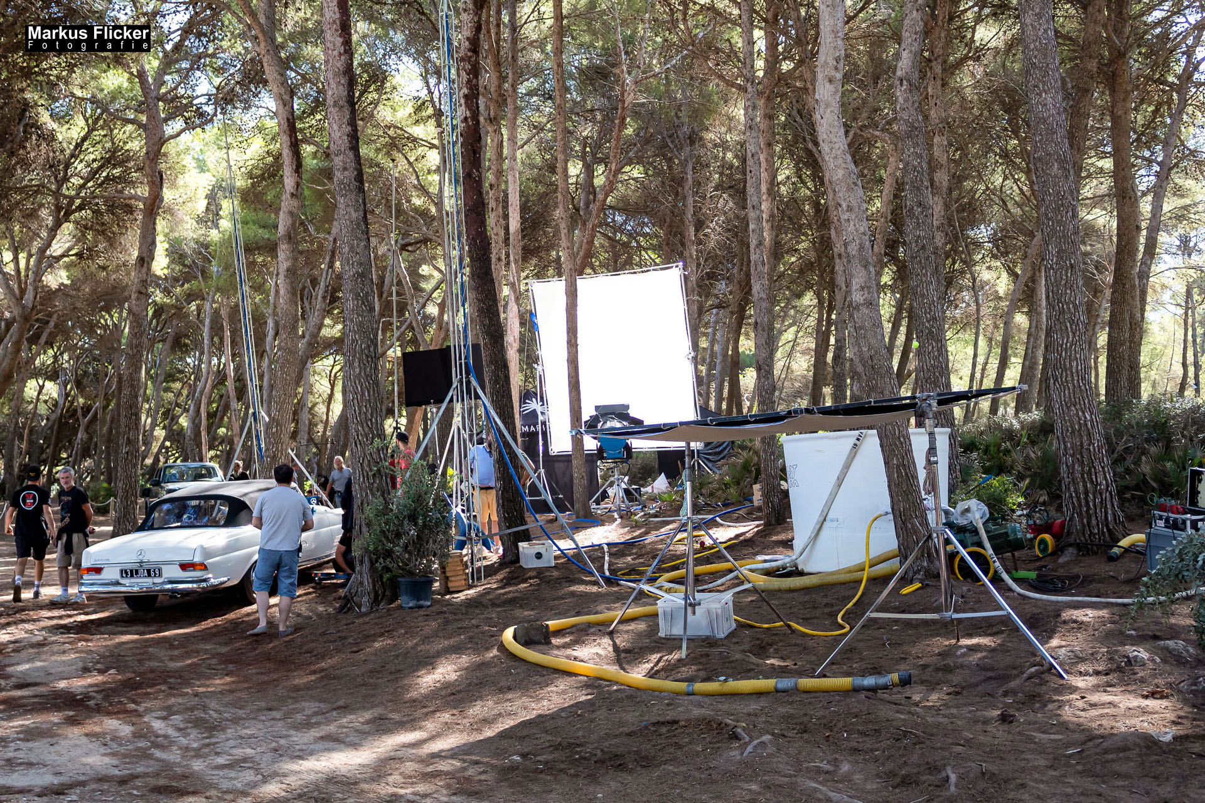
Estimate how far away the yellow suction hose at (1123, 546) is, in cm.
851.6
